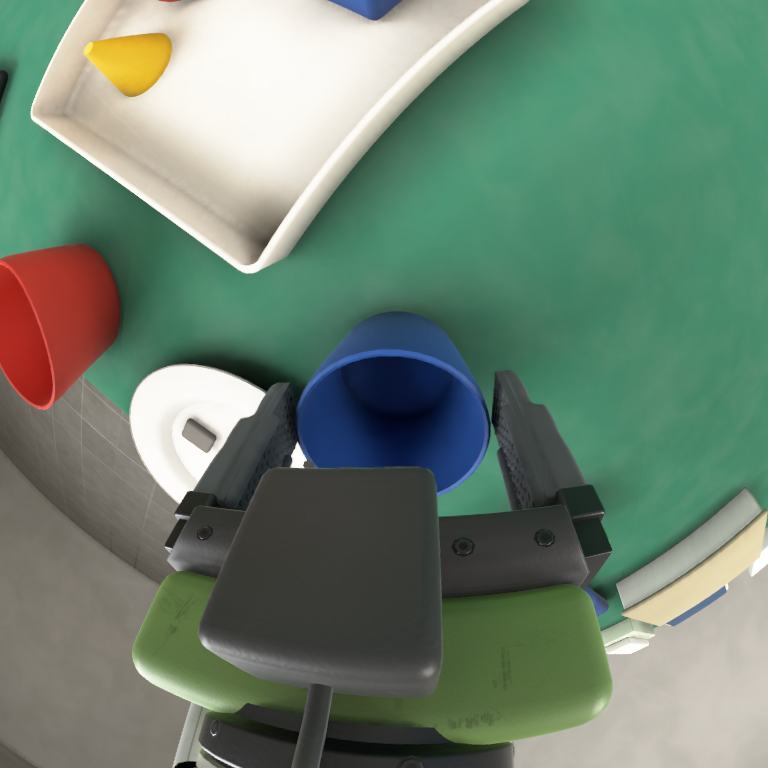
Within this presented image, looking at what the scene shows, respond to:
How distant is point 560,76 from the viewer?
0.347 feet

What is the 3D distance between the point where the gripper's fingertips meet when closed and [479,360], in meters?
0.069

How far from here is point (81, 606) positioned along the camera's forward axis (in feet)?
5.793

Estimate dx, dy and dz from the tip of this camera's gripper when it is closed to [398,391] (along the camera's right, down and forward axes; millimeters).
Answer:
(5, -4, 48)

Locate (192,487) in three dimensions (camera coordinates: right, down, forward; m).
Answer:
(-0.178, 0.096, 0.266)

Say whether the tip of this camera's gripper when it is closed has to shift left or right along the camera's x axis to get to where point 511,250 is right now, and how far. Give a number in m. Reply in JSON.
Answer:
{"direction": "right", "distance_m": 0.064}

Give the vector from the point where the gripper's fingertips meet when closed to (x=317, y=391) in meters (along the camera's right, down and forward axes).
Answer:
(-0.037, -0.005, 0.004)

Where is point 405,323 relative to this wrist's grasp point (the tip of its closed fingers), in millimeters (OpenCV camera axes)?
(6, -37, -2)

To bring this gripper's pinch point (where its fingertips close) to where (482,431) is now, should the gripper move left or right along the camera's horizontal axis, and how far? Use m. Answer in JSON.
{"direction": "right", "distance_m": 0.040}

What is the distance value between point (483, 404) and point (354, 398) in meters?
0.099

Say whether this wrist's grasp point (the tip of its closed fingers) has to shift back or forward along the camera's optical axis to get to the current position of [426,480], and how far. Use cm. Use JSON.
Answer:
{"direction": "back", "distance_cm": 10.6}

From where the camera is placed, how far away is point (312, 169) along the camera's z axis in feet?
0.470

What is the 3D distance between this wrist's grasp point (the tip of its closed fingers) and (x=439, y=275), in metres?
0.073

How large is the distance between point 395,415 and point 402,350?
0.324 ft

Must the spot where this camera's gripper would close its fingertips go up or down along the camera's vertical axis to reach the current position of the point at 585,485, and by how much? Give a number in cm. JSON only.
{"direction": "down", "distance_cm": 2.0}

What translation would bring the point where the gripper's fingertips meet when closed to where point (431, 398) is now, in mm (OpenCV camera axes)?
(25, 1, 48)

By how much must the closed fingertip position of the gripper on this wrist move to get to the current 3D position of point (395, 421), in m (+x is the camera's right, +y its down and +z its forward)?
(0.003, 0.015, 0.055)

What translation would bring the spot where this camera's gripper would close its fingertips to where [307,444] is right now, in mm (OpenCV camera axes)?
(-40, 20, -6)

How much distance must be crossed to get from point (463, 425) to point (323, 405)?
74mm

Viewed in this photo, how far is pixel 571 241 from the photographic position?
154 millimetres
